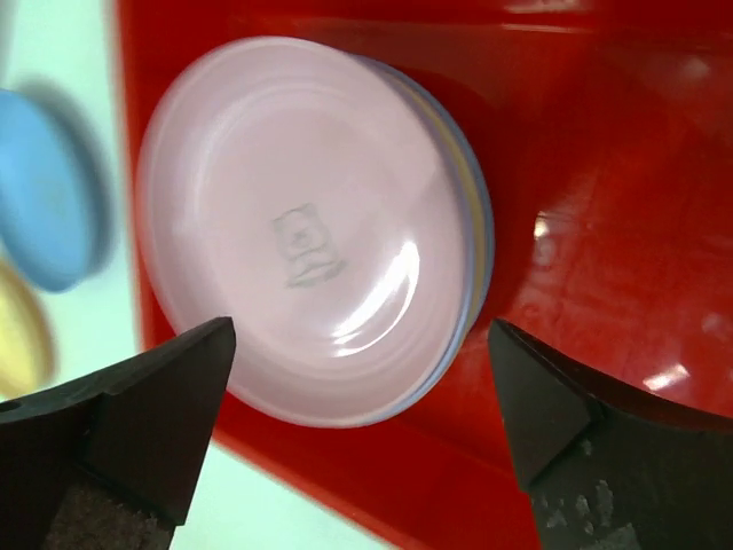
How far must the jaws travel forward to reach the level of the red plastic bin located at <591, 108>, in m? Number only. 0.112
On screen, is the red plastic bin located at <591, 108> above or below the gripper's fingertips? above
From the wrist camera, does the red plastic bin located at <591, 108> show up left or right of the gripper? right
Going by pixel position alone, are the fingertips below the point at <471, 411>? no
